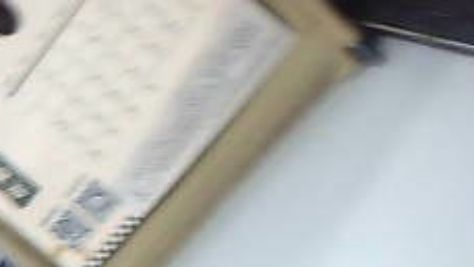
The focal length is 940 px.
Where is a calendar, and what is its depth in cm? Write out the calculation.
Position in the image: (69, 119)
Endpoints: (10, 5), (194, 160)
Apparent size = sqrt((194 - 10)^2 + (160 - 5)^2) = 241 px
Actual size: about 10.7 cm
Depth = focal length * actual size / apparent size = 940 * 10.7 / 241 = 41.7 cm
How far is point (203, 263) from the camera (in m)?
0.45
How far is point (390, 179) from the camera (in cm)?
36.7
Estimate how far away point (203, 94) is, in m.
0.42
